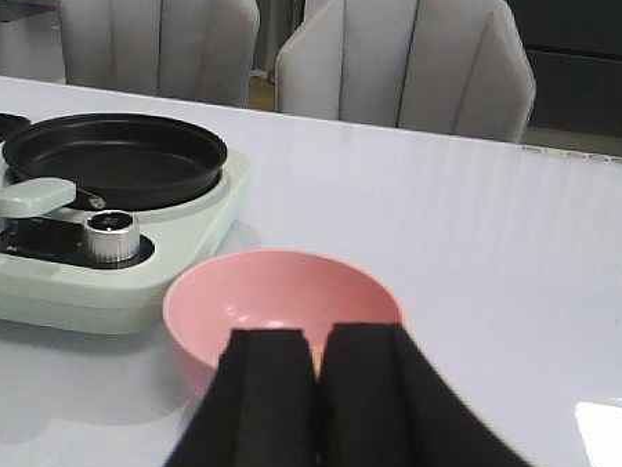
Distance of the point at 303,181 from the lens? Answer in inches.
27.5 inches or so.

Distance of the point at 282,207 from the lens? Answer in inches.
25.1 inches or so.

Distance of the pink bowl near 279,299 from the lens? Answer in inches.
16.8 inches or so.

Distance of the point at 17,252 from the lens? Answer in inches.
15.7 inches or so.

